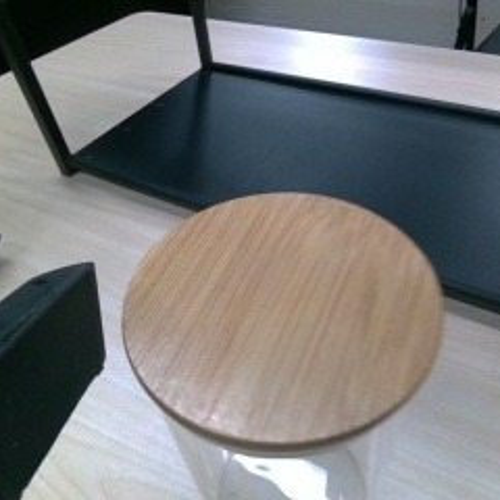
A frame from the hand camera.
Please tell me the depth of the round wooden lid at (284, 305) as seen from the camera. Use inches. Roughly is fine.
4 in
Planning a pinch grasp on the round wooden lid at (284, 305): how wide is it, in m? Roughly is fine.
0.06 m
